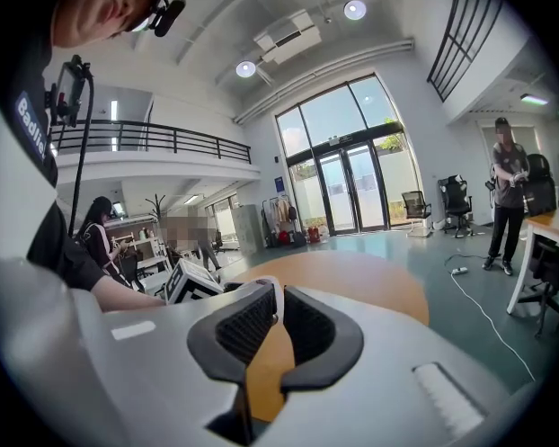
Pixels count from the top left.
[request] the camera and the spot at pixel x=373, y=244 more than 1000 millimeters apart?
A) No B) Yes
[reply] B)
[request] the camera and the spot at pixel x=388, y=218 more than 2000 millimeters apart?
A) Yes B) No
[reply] A)
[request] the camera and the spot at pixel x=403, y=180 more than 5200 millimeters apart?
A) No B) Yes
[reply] A)
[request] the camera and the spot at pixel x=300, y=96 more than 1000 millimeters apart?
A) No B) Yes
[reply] B)
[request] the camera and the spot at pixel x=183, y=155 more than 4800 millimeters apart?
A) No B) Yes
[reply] A)
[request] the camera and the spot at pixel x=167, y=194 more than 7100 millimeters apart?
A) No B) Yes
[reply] A)
